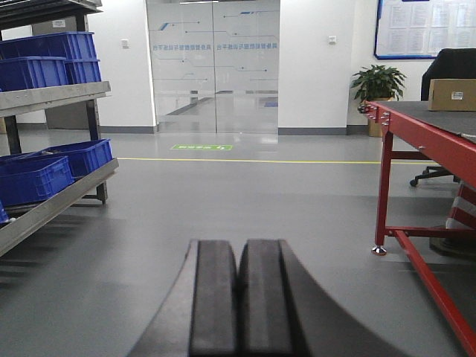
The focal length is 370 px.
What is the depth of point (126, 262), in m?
1.941
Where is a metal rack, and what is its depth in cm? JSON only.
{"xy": [17, 13], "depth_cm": 219.9}
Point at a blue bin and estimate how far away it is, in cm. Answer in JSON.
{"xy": [82, 71], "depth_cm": 219.6}
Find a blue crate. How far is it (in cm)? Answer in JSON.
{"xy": [22, 72], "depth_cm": 170.5}
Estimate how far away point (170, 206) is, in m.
2.691
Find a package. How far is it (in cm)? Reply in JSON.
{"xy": [450, 94], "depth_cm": 183.4}
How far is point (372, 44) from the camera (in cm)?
502.9
